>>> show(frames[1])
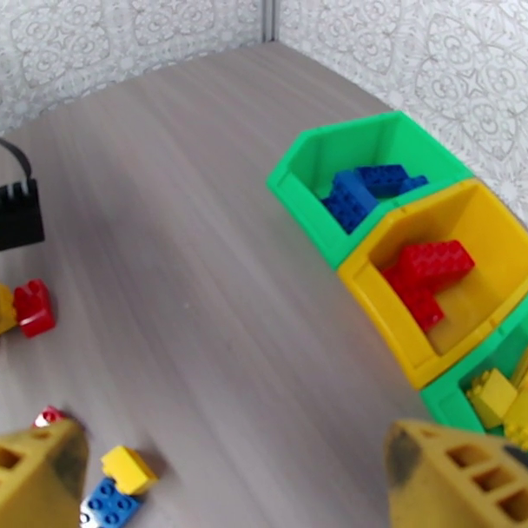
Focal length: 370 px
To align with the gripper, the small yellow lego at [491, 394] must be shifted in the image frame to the left.
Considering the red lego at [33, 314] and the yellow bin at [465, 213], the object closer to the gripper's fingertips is the red lego.
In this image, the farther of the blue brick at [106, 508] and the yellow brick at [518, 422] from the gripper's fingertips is the yellow brick.
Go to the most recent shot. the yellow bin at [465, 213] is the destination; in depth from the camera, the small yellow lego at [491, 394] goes farther
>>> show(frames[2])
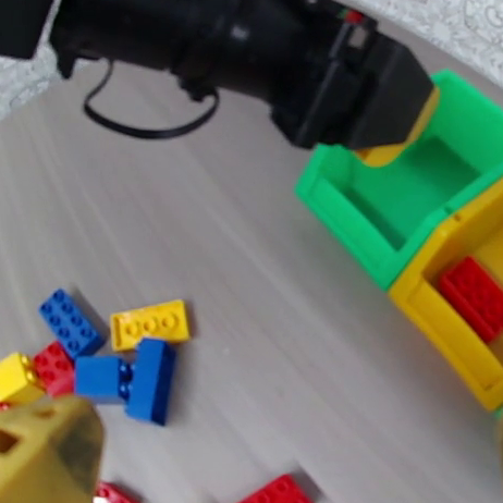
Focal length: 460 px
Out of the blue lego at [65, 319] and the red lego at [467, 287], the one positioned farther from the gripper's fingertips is the blue lego.
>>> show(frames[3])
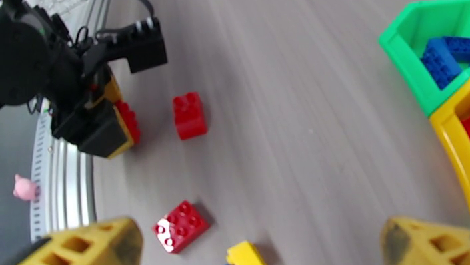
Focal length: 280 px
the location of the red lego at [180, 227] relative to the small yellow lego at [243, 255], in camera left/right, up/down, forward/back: 6.0 cm to the left, 1.0 cm up and 2.6 cm forward
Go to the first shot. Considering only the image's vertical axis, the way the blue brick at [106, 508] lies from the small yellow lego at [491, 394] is down.
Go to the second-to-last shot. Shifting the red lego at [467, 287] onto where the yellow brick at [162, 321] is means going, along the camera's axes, 23.8 cm to the left, 2.9 cm down and 1.1 cm forward.
